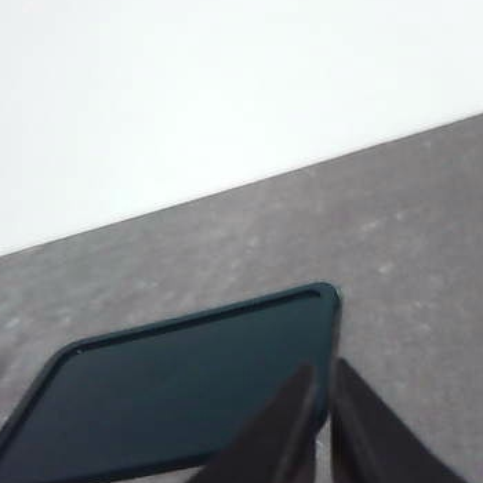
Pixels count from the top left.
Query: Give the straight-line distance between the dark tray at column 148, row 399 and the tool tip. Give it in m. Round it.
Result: My estimate: 0.37 m.
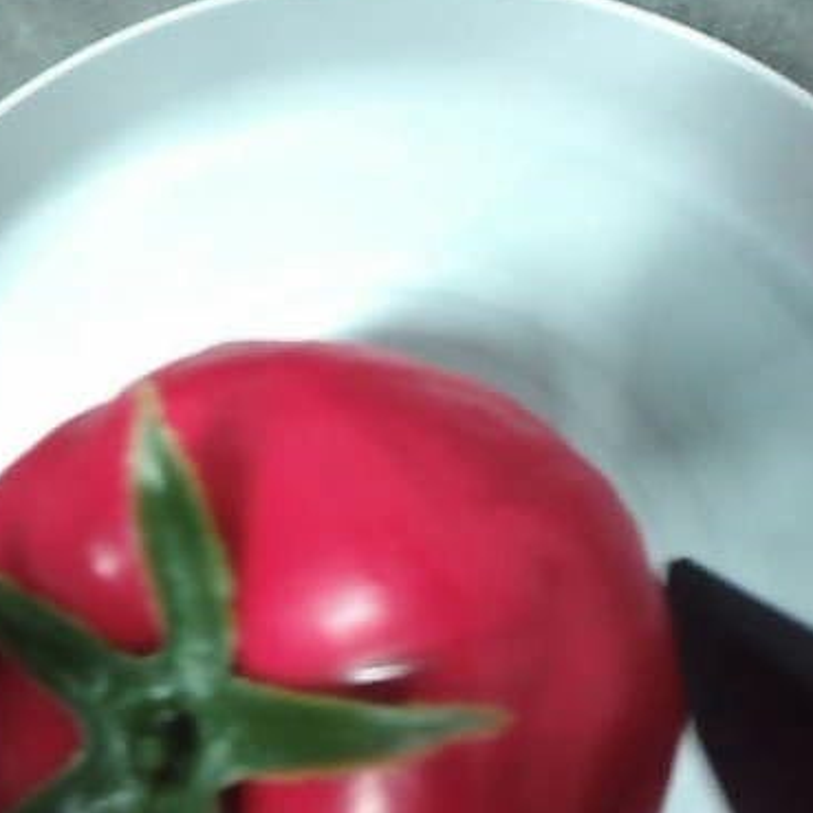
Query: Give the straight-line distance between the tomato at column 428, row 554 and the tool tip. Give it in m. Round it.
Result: My estimate: 0.05 m.
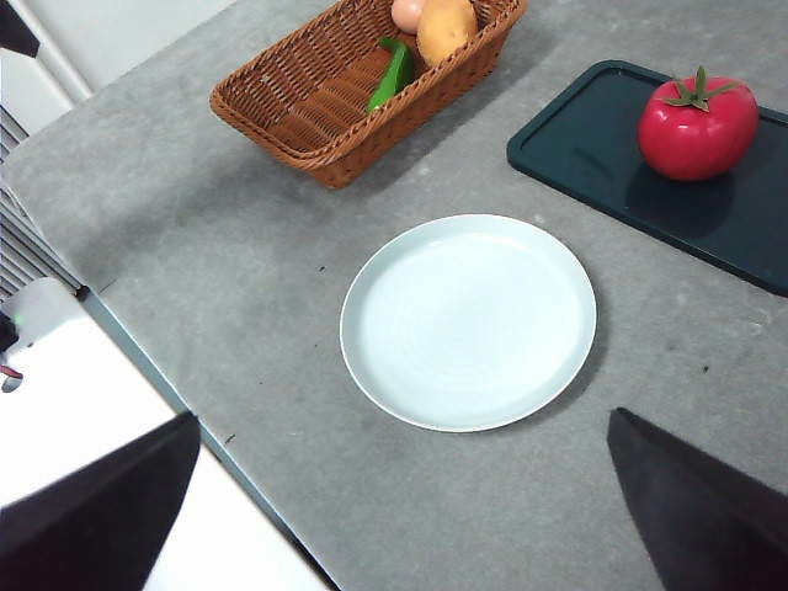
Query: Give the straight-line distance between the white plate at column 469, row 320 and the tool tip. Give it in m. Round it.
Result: My estimate: 0.29 m.
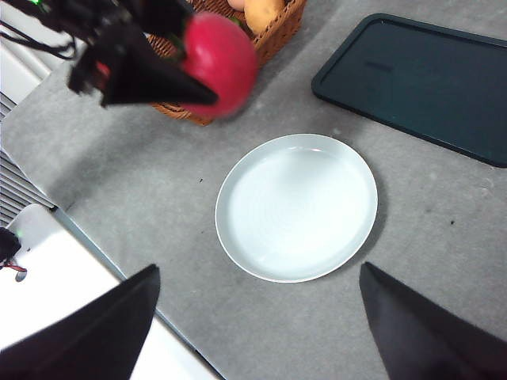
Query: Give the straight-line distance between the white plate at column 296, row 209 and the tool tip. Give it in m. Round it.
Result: My estimate: 0.29 m.
